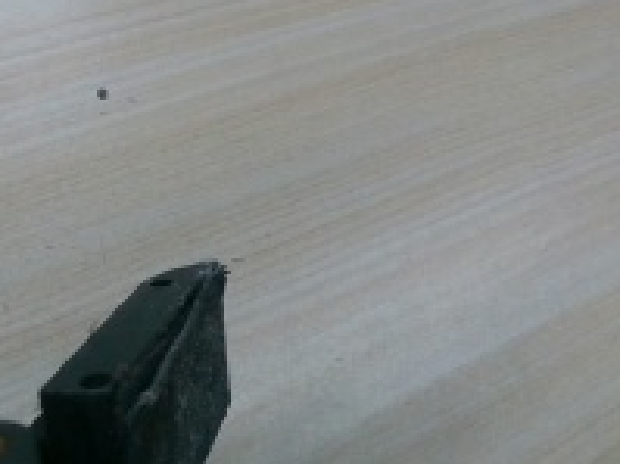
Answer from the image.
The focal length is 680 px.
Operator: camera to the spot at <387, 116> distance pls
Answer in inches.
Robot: 6.7 in, roughly.
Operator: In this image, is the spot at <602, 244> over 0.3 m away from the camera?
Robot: No
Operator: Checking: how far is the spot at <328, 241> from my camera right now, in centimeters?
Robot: Approximately 14.9 cm.
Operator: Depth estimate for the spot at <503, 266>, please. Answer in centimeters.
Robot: Depth: 14.9 cm.
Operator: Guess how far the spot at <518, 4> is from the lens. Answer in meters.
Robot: About 0.201 m.
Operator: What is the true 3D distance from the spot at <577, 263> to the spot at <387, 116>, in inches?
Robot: roughly 2.3 in
